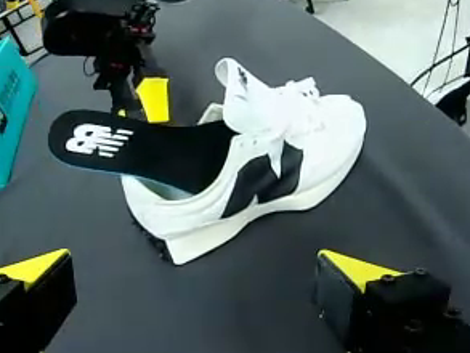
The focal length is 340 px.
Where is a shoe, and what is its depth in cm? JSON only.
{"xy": [297, 143], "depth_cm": 34.3}
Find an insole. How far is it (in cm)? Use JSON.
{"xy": [178, 156], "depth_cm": 30.0}
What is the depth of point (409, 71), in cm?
155.3
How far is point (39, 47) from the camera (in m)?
3.313
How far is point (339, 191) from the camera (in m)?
0.355
